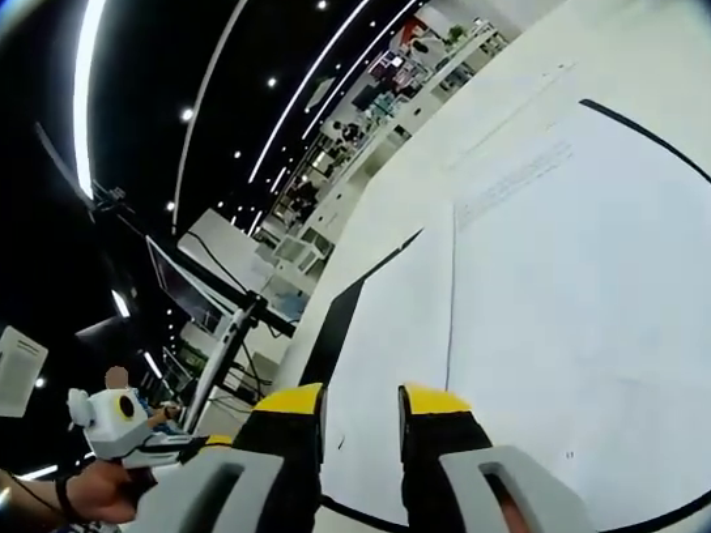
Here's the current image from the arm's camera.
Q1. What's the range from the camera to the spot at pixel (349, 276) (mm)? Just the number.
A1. 508

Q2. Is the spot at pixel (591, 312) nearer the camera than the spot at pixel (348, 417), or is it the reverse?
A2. spot at pixel (591, 312)

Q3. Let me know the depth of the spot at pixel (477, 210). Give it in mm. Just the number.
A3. 239

